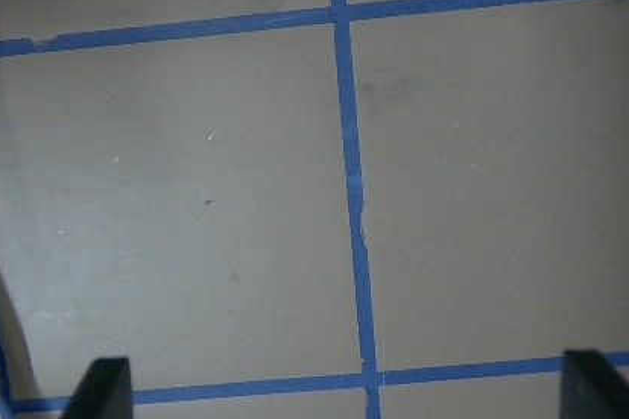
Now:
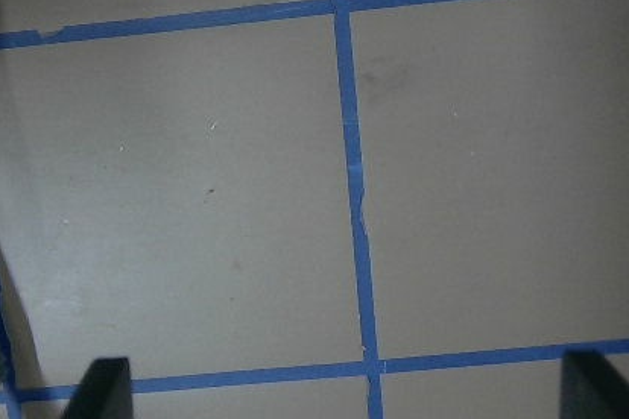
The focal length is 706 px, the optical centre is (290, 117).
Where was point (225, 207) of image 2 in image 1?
[223, 218]
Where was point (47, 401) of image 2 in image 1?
[43, 412]
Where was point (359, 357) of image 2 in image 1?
[357, 369]
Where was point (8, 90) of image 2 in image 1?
[1, 99]
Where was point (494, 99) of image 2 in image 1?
[496, 110]
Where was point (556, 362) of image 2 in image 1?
[557, 370]
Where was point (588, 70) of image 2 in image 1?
[592, 81]
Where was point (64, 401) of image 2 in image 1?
[59, 412]
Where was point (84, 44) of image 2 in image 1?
[78, 53]
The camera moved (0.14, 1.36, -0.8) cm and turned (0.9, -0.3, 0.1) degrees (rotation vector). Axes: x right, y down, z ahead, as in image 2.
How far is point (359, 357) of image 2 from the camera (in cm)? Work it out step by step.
In image 1: (357, 369)
Lens distortion: small
Corrected for the turn = (357, 369) rotated by (-0.9, 0.3, -0.1) degrees = (362, 382)
Shift in y = 382 - 357 = 25 px
Pixels from centre = 382 - 117 = 265 px
Depth = (focal length · move down - pixels from centre · move ahead) / shift = (706 · 1.36 - 265 · (-0.8)) / 25 = (960.16 - (-212)) / 25 = 1172.16 / 25 = 46.9 cm
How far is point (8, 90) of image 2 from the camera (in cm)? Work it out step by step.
In image 1: (1, 99)
Lens distortion: small
Corrected for the turn = (1, 99) rotated by (-0.9, 0.3, -0.1) degrees = (5, 111)
Shift in y = 111 - 90 = 21 px
Pixels from centre = 111 - 117 = -6 px
Depth = (focal length · move down - pixels from centre · move ahead) / shift = (706 · 1.36 - (-6) · (-0.8)) / 21 = (960.16 - 4.8) / 21 = 955.36 / 21 = 45.5 cm
